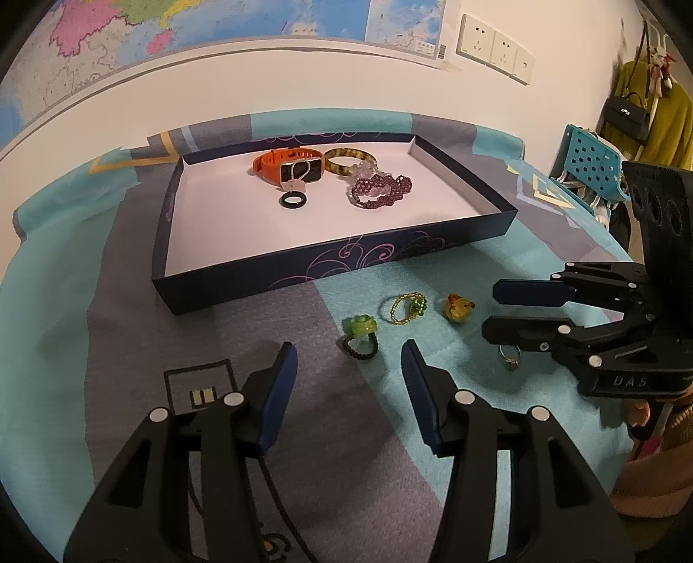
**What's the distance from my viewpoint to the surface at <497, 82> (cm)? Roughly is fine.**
38

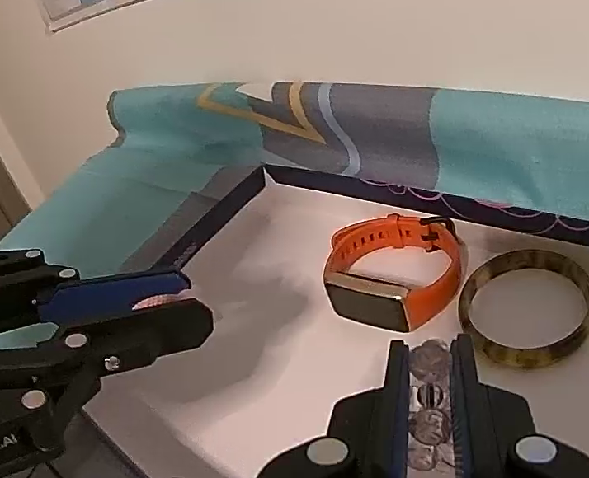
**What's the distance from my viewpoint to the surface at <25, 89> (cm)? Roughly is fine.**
92

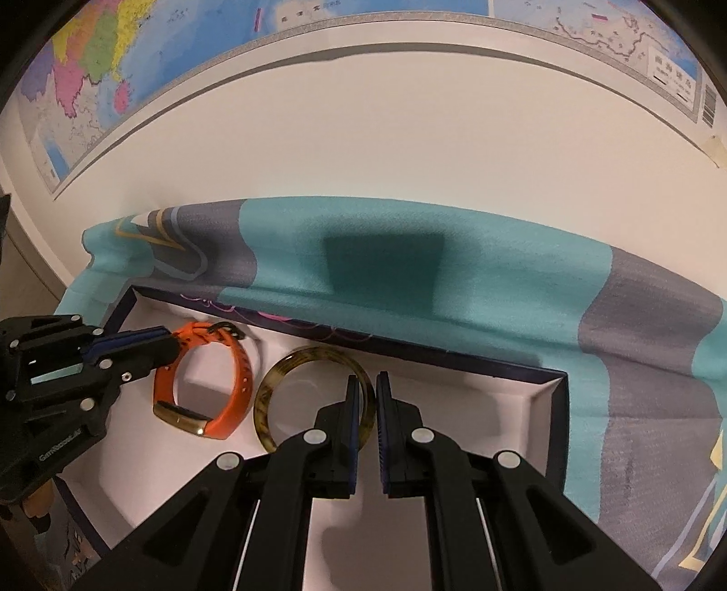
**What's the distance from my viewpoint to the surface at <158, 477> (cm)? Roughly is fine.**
11

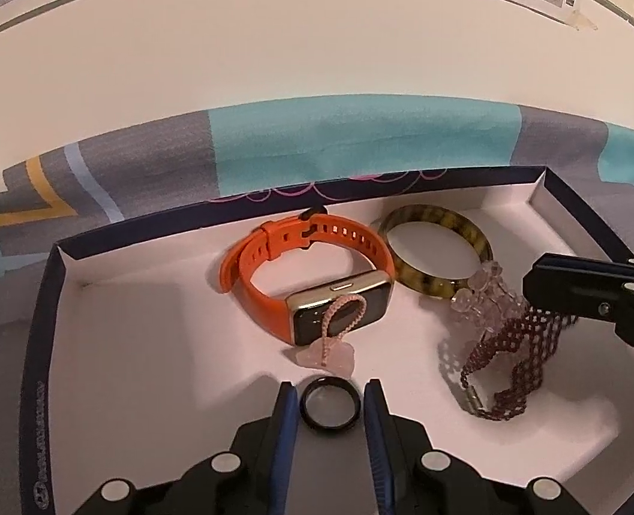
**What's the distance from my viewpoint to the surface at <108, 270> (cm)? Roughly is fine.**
16

